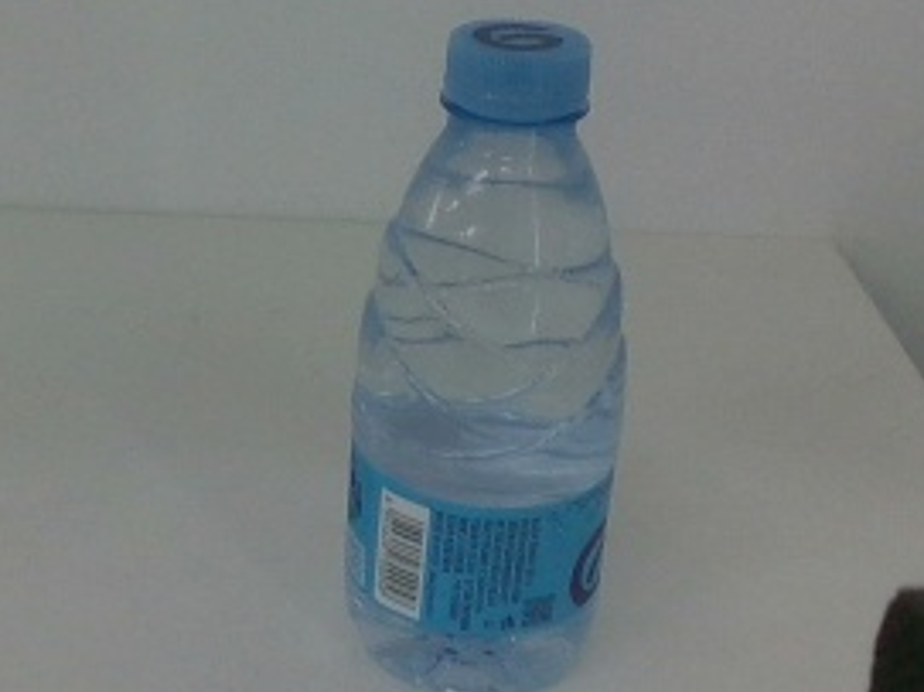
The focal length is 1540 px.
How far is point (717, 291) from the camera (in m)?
0.601
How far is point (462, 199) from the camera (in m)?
0.344
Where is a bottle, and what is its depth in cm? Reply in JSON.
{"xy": [492, 380], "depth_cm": 34.9}
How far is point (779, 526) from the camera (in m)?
0.457
